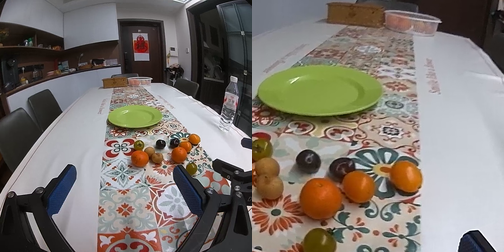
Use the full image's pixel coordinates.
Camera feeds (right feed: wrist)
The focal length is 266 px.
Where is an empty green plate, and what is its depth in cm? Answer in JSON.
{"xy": [320, 90], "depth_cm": 47.6}
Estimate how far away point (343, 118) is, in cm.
40.7
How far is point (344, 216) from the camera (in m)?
0.253
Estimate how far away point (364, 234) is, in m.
0.237
